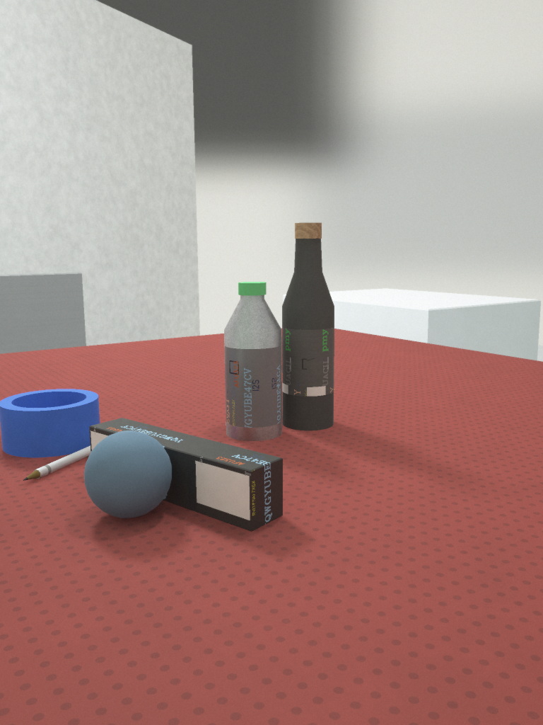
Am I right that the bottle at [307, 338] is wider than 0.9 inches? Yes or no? Yes
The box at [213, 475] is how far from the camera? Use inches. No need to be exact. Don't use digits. Twenty inches
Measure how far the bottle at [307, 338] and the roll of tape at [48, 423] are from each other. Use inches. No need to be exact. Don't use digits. Eleven inches
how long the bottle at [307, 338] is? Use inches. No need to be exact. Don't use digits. Nine inches
